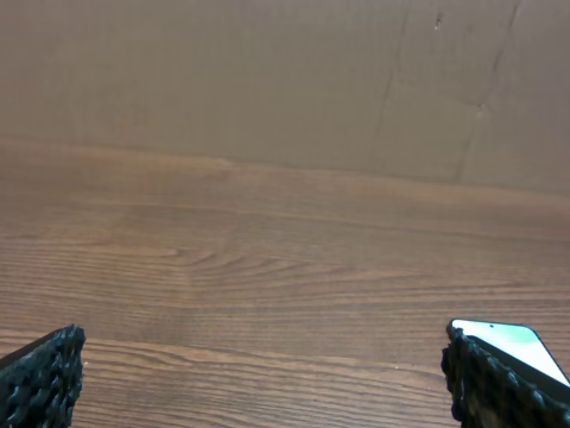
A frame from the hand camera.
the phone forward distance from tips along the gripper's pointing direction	172 millimetres
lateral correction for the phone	right
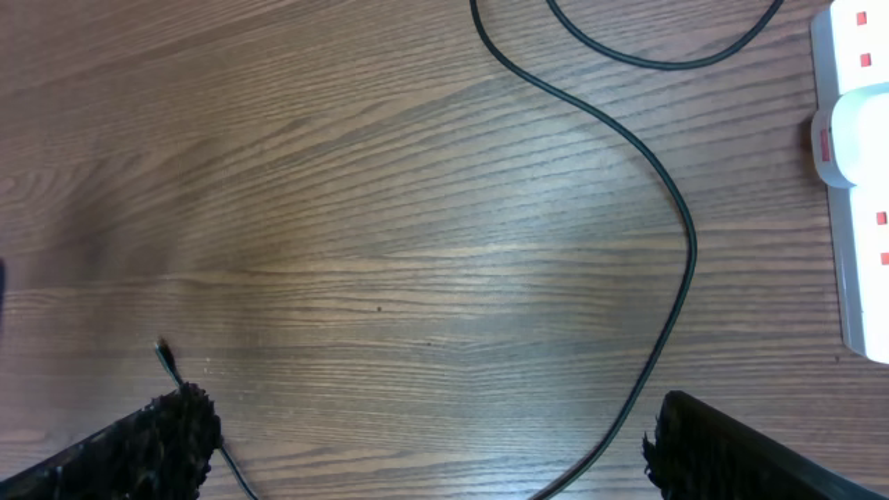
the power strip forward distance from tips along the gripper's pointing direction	198 millimetres
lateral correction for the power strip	right
